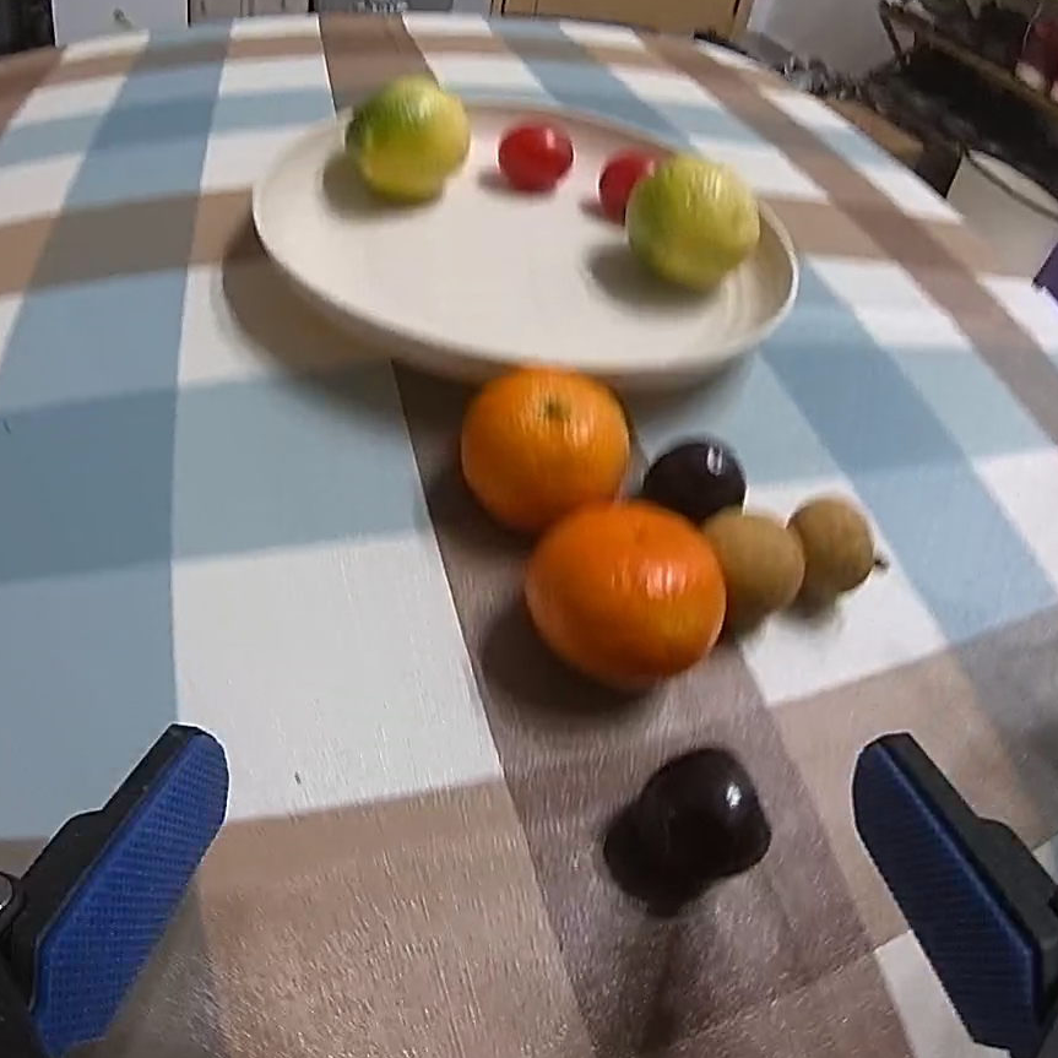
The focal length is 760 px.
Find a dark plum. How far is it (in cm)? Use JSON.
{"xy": [694, 481], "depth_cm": 18.6}
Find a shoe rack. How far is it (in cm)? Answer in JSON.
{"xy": [1038, 17], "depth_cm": 103.2}
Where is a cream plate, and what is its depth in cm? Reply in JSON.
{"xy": [500, 270], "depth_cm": 25.9}
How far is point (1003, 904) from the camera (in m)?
0.063
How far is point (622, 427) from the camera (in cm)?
18.1
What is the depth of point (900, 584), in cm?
20.3
